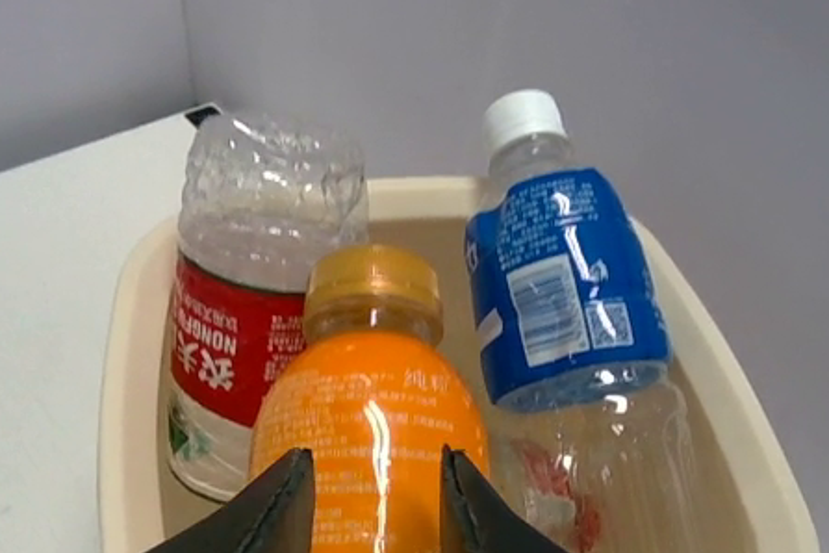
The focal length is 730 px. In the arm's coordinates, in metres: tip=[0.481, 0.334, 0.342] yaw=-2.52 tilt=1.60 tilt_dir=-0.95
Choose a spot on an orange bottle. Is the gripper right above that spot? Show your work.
Orange bottle: at (371, 488)
Where the gripper would land: (371, 487)
Offset right in the image ≈ 0.000 m
Offset up in the image ≈ 0.000 m
Image right, in the arm's axes = (cos(yaw), sin(yaw)) = (cos(-2.52), sin(-2.52)) = (-0.813, -0.582)
Image up, in the arm's axes = (-sin(yaw), cos(yaw)) = (0.582, -0.813)
Move = offset right * image right + offset up * image up = 0.000 * (-0.813, -0.582) + 0.000 * (0.582, -0.813) = (0.000, 0.000) m
Target = tip + move = (0.481, 0.334) + (0.000, 0.000) = (0.481, 0.334) m
Distance to move = sqrt(0.000^2 + 0.000^2) = 0.000 m
Lined up (within 0.02 m)? 0.000 < 0.02, so yes
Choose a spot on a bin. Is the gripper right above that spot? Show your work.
Bin: at (125, 412)
Where the gripper would land: (371, 487)
Offset right in the image ≈ -0.068 m
Offset up in the image ≈ 0.044 m
Image right, in the arm's axes = (cos(yaw), sin(yaw)) = (cos(-2.52), sin(-2.52)) = (-0.813, -0.582)
Image up, in the arm's axes = (-sin(yaw), cos(yaw)) = (0.582, -0.813)
Move = offset right * image right + offset up * image up = -0.068 * (-0.813, -0.582) + 0.044 * (0.582, -0.813) = (0.081, 0.004) m
Target = tip + move = (0.481, 0.334) + (0.081, 0.004) = (0.562, 0.338) m
Distance to move = sqrt(0.081^2 + 0.004^2) = 0.081 m
Lined up (within 0.02 m)? 0.081 >= 0.02, so no
